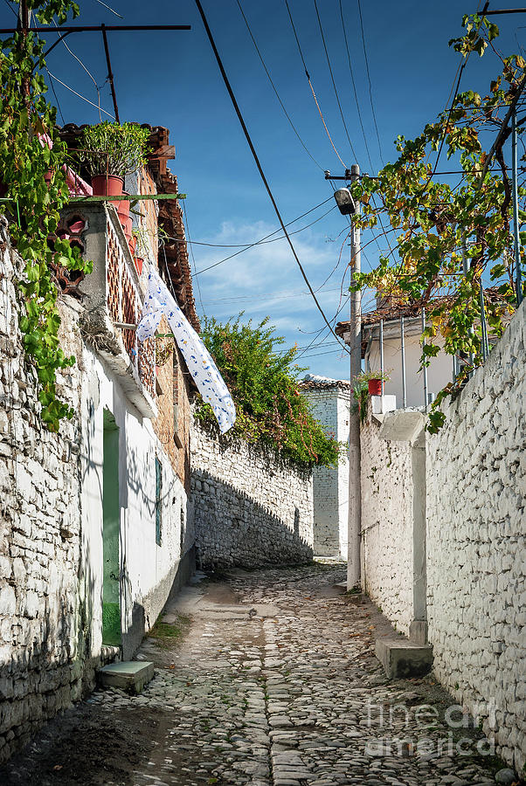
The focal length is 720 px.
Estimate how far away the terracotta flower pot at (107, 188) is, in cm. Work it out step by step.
Edge pixels: (91, 186), (123, 186)
Real size ≈ 30.3 cm
Apparent size = 123 − 91 = 32 px
Distance = focal length × real size / apparent size = 720 × 30.3 / 32 = 681.8 cm
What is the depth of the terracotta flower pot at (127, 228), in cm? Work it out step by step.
Edge pixels: (124, 218), (128, 243)
Real size ≈ 25.7 cm
Apparent size = √((128 − 124)² + (243 − 218)²) = 25 px
Distance = focal length × real size / apparent size = 720 × 25.7 / 25 = 740.2 cm
